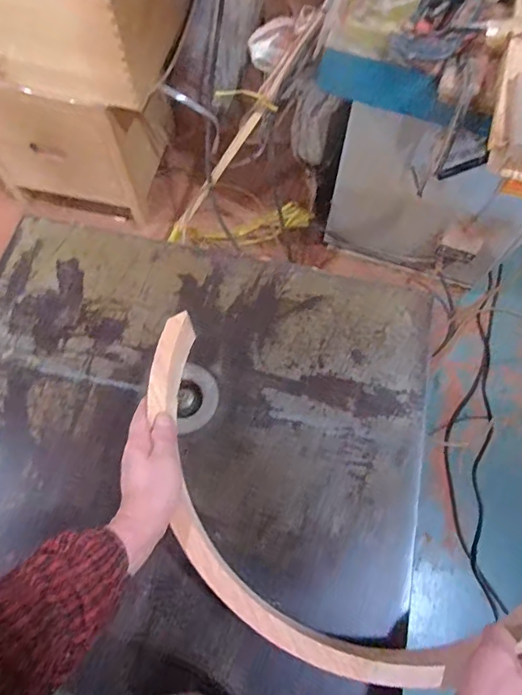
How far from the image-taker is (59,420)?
666 millimetres

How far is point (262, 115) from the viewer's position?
114.2cm

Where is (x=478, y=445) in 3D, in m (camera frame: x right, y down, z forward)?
(0.653, 0.288, 1.473)

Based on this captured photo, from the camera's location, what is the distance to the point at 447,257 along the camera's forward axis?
1402 millimetres

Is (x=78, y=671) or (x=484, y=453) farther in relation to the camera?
(x=484, y=453)

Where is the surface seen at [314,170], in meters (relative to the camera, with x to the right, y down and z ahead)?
(0.185, -0.603, 1.646)

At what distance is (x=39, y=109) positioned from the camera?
4.327ft

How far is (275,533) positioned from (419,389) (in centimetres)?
26.5

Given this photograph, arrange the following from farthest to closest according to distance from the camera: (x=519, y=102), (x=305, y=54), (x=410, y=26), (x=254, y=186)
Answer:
1. (x=254, y=186)
2. (x=305, y=54)
3. (x=410, y=26)
4. (x=519, y=102)

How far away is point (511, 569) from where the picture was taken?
4.382 feet

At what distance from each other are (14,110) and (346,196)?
92.0cm

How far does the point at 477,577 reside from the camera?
136.5cm

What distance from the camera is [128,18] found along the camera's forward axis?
1.01 meters

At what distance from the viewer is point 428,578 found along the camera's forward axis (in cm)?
138.7

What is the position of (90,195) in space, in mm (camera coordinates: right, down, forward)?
(-532, -481, 1566)

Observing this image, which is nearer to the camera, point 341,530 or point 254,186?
point 341,530

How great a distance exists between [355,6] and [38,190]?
117.3 cm

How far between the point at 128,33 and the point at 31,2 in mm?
189

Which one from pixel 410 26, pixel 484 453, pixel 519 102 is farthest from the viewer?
pixel 484 453

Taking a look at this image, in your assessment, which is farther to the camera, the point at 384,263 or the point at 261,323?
the point at 384,263

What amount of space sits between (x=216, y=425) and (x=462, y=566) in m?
1.07

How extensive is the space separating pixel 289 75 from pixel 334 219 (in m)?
0.50

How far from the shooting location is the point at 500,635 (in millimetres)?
507
